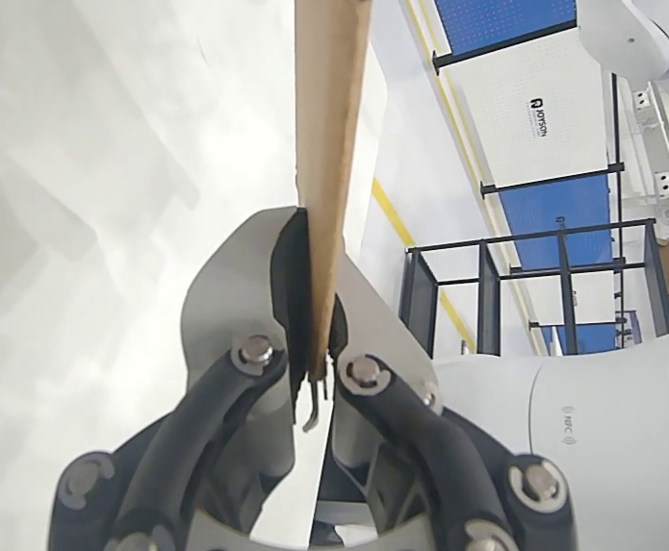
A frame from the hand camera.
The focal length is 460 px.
I need to know which is nearer the camera, the carton @ (346, 15) or the point at (402, 197).
=> The carton @ (346, 15)
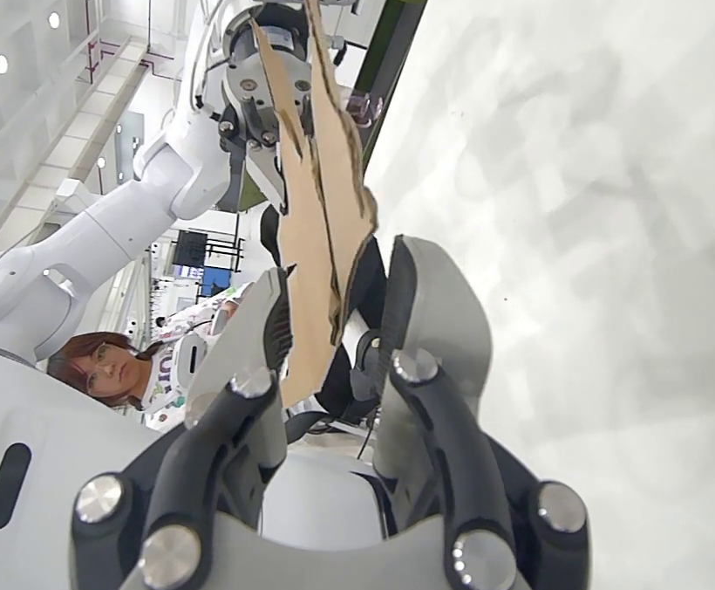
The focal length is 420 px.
I need to know which is nearer the camera, the point at (118, 50) or the point at (461, 472).
=> The point at (461, 472)
